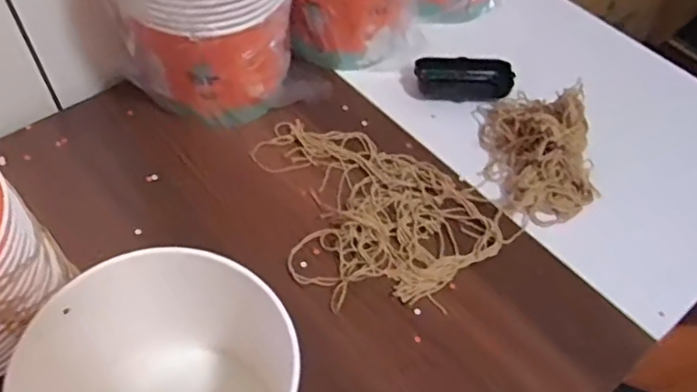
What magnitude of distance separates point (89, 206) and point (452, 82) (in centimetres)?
41.8

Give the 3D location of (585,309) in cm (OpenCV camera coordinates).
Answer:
(21.6, 10.4, 53.4)

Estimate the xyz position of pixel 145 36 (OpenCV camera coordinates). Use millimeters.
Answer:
(-186, -145, 546)

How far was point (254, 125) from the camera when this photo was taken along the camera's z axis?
64.2cm

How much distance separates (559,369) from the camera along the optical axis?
502 millimetres

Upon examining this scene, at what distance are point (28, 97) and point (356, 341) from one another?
438 millimetres

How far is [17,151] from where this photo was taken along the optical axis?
0.608m

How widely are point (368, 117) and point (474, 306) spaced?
0.815ft

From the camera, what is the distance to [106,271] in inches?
15.16

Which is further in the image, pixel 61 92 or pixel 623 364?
pixel 61 92

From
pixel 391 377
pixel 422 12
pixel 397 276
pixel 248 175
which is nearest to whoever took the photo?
pixel 391 377

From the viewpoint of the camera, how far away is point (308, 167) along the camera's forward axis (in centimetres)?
61.5

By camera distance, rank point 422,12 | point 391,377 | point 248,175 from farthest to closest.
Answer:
point 422,12, point 248,175, point 391,377

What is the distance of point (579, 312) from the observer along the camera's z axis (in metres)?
0.532

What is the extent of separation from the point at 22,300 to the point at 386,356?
0.961ft

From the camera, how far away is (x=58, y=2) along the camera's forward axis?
22.89 inches

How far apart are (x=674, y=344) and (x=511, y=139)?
1.950 ft

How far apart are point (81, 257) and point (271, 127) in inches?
9.25

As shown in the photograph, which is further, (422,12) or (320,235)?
(422,12)

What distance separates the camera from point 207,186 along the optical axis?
59.3 cm

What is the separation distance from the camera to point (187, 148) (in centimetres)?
61.8

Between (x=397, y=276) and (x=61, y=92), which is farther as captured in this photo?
(x=61, y=92)

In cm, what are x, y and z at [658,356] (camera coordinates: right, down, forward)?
(52.4, 27.3, 98.5)
